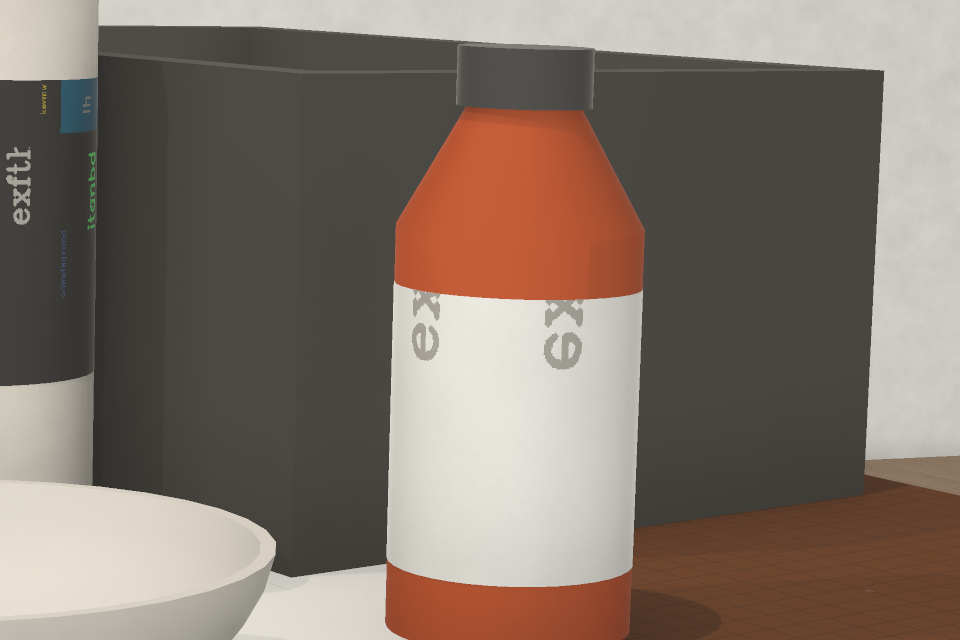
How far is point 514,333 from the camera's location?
60.0cm

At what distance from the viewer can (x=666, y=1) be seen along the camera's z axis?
461.1cm

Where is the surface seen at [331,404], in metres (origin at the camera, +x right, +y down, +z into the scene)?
(-0.036, 0.020, 0.679)

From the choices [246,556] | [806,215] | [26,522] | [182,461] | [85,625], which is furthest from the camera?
[806,215]

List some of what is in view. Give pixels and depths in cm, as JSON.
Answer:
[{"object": "bottle", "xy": [515, 366], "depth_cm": 60.1}]

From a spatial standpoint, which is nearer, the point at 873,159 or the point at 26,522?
the point at 26,522

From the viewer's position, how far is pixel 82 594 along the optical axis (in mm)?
589

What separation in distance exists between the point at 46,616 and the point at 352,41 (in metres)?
0.492

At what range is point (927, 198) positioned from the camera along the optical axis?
4848mm

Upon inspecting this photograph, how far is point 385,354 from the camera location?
68.8 cm

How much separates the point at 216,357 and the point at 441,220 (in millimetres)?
111

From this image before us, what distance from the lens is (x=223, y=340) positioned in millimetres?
694

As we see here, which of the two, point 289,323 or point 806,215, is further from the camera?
point 806,215

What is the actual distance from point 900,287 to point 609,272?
4.301 meters

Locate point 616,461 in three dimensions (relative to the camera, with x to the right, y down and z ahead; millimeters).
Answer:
(30, 31, 615)

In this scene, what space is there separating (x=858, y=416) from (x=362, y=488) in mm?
176

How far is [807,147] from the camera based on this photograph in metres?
0.773

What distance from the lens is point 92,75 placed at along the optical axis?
71.1 centimetres
